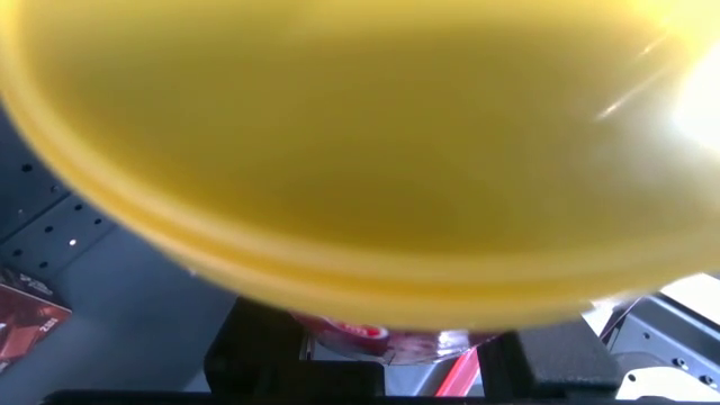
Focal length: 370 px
1. Give me the depth of the point at (23, 306). Reply in plain English.
The point at (23, 306) lies at roughly 25.5 cm from the camera.
2. So how far away from us is the point at (18, 334) in this picture? Reply in plain English.
The point at (18, 334) lies at roughly 26.3 cm from the camera.
3. Taking 10 cm as the threshold, is the point at (160, 322) beyond it from the camera?
Yes.
4. Can you tell if the point at (100, 261) is more than 20 cm away from the camera?
Yes.
